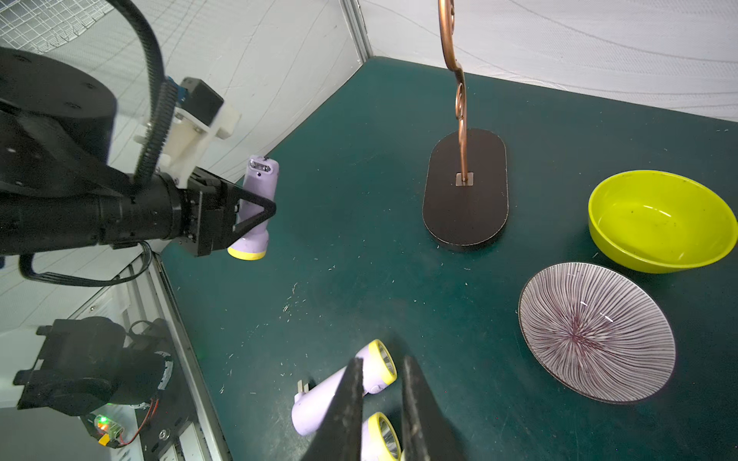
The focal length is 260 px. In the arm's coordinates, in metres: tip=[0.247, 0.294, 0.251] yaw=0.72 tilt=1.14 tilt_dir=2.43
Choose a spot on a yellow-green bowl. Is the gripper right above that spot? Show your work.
Yellow-green bowl: pixel (662, 224)
Going straight down, the gripper lands at: (442, 416)
Offset right in the picture ≈ 0.282 m
Offset up in the picture ≈ 0.172 m
Picture right, in the arm's axes = (cos(yaw), sin(yaw)) = (cos(0.72), sin(0.72)) = (0.752, 0.659)
Picture up, in the arm's axes = (-sin(yaw), cos(yaw)) = (-0.659, 0.752)
Move = offset right × picture right + offset up × picture up = 0.282 × (0.752, 0.659) + 0.172 × (-0.659, 0.752) = (0.099, 0.315) m
Target = tip + move = (0.247, 0.294) + (0.099, 0.315) = (0.346, 0.609) m
Distance to move = √(0.099² + 0.315²) = 0.330 m
Lined up (within 0.02 m)? 0.330 ≥ 0.02, so no
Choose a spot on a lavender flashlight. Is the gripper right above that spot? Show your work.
Lavender flashlight: pixel (247, 248)
Going straight down, the gripper lands at: (442, 416)
Offset right in the picture ≈ -0.188 m
Offset up in the picture ≈ 0.144 m
Picture right, in the arm's axes = (cos(yaw), sin(yaw)) = (cos(0.72), sin(0.72)) = (0.752, 0.659)
Picture up, in the arm's axes = (-sin(yaw), cos(yaw)) = (-0.659, 0.752)
Move = offset right × picture right + offset up × picture up = -0.188 × (0.752, 0.659) + 0.144 × (-0.659, 0.752) = (-0.236, -0.016) m
Target = tip + move = (0.247, 0.294) + (-0.236, -0.016) = (0.011, 0.278) m
Distance to move = √((-0.236)² + (-0.016)²) = 0.237 m
Lined up (within 0.02 m)? 0.237 ≥ 0.02, so no
